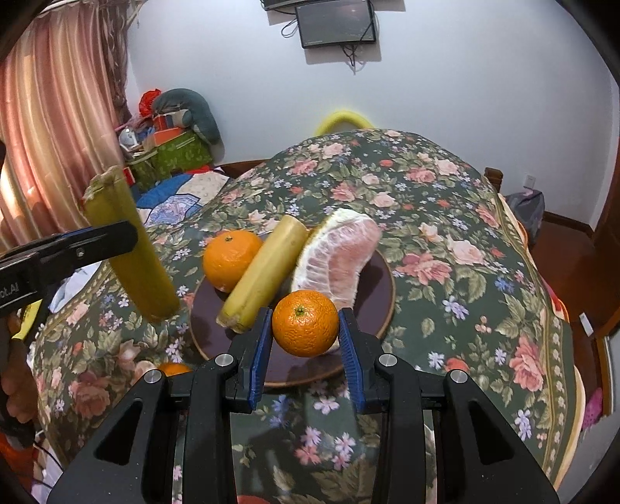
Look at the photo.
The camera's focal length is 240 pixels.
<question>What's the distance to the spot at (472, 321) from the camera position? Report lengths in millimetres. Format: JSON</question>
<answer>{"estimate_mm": 177}</answer>
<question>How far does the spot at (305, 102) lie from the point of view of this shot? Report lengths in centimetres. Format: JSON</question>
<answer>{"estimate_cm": 119.3}</answer>
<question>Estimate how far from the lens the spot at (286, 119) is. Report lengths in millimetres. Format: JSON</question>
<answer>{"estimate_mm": 1299}</answer>
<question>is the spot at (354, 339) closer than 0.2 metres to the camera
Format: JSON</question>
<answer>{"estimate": true}</answer>
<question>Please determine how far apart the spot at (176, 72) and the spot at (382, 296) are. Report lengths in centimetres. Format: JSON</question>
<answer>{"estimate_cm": 197.6}</answer>
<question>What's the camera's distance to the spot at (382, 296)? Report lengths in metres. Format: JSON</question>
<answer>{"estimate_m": 0.194}</answer>
